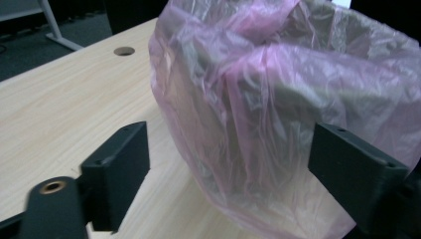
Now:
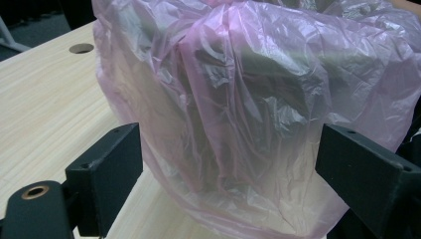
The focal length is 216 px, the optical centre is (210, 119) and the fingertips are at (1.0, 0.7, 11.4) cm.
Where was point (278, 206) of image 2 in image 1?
[294, 213]
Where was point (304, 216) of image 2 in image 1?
[316, 225]
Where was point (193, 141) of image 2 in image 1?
[227, 150]
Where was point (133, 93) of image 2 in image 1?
[183, 105]
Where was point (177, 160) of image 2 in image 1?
[212, 164]
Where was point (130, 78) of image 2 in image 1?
[182, 93]
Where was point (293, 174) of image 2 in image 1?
[309, 188]
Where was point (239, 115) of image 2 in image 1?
[268, 133]
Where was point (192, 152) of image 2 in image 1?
[226, 159]
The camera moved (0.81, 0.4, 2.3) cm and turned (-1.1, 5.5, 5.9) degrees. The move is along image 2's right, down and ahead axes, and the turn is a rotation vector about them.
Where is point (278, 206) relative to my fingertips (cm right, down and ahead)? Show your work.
In image 1: (294, 213)
Lens distortion: small
Corrected for the turn = (294, 213) rotated by (1.1, -5.5, -5.9) degrees = (279, 197)
Parallax in y = 197 - 206 = -9 px, too small to triangulate
Estimated depth ≈ 11.6 cm
Right of the camera = (x - centre x) · depth / focal length = (278 - 210) · 11.6 / 216 = 3.7 cm
Down from the camera = (y - centre y) · depth / focal length = (206 - 119) · 11.6 / 216 = 4.7 cm
Offset = (right, down, depth) - fingertips = (3.7, 4.7, 11.6) - (1.0, 0.7, 11.4) = (2.7, 4.0, 0.2) cm
Between the fingers? no
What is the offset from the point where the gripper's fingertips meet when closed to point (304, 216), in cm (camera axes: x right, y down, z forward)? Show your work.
In image 1: (316, 225)
Lens distortion: small
Corrected for the turn = (316, 225) rotated by (1.1, -5.5, -5.9) degrees = (300, 206)
Parallax in y = 206 - 216 = -10 px
Pixels from centre = 206 - 119 = 87 px
Depth = (focal length · move down - pixels from centre · move ahead) / parallax = (216 · 0.4 - 87 · 2.3) / (-10) = (86.4 - 200.1) / (-10) = -113.7 / (-10) = 11.4 cm
Right of the camera = (x - centre x) · depth / focal length = (304 - 210) · 11.4 / 216 = 5.0 cm
Down from the camera = (y - centre y) · depth / focal length = (216 - 119) · 11.4 / 216 = 5.1 cm
Offset = (right, down, depth) - fingertips = (5.0, 5.1, 11.4) - (1.0, 0.7, 11.4) = (4.0, 4.4, 0.0) cm
Between the fingers? no
